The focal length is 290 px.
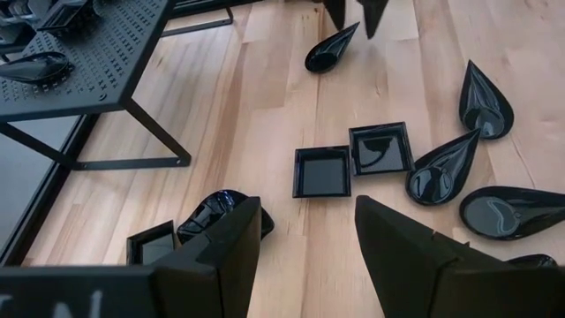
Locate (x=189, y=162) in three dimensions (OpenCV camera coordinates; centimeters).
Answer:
(-13.0, 0.1, 39.0)

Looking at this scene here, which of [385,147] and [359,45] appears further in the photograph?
[359,45]

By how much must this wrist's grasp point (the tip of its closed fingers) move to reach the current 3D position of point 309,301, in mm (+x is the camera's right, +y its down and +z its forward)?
(13, 112, 159)

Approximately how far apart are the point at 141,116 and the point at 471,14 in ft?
1.47

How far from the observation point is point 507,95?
0.32 m

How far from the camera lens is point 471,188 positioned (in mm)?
278

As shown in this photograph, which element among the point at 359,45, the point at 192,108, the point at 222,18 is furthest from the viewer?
the point at 222,18

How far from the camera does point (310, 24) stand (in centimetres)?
47.3

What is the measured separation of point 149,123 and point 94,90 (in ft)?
0.20

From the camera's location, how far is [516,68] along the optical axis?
0.33m

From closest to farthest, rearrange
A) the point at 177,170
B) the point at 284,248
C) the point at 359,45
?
1. the point at 284,248
2. the point at 177,170
3. the point at 359,45

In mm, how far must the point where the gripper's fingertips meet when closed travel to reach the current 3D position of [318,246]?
195

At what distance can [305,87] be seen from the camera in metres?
0.41

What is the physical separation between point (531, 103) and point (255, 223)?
0.36 meters

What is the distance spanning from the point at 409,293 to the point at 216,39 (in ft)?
1.79

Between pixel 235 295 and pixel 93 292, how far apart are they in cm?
4.2

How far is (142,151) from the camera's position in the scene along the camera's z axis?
1.406ft

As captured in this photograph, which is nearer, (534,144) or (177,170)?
(534,144)

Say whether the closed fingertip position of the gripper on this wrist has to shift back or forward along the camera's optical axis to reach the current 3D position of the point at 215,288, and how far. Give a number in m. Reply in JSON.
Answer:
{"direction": "back", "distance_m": 0.052}

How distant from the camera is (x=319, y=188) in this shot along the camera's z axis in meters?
0.32

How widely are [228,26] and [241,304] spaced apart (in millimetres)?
551

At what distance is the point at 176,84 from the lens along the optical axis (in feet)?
1.60

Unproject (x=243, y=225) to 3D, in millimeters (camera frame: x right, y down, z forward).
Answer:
(-12, 18, 80)

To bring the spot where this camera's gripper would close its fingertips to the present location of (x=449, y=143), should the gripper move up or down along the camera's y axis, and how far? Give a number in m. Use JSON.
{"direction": "up", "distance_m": 0.038}

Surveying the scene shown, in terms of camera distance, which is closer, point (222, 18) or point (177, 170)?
point (177, 170)

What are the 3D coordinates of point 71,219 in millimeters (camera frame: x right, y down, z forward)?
(-299, 81, 397)

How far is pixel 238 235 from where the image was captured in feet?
0.24
